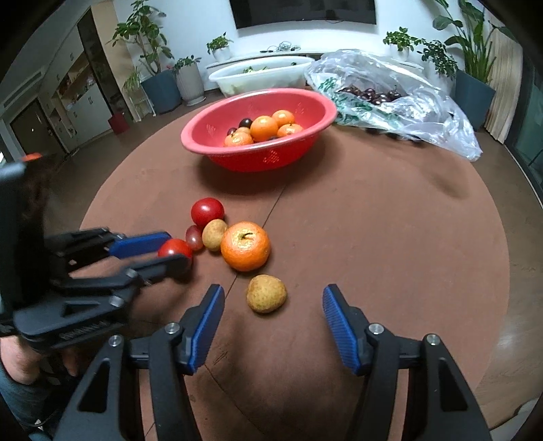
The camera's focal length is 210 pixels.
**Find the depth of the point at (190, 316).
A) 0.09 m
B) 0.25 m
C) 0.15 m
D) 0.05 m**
A)

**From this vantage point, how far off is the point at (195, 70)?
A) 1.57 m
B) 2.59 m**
A)

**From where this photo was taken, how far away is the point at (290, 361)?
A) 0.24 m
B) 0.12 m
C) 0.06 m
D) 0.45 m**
B)

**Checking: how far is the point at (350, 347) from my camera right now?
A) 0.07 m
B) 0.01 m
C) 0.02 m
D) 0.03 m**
A)

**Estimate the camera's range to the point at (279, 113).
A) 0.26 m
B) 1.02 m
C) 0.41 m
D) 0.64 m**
A)

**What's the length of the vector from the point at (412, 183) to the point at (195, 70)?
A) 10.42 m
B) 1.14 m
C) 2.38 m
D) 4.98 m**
C)

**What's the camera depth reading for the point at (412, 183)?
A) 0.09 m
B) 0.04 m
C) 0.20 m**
C)

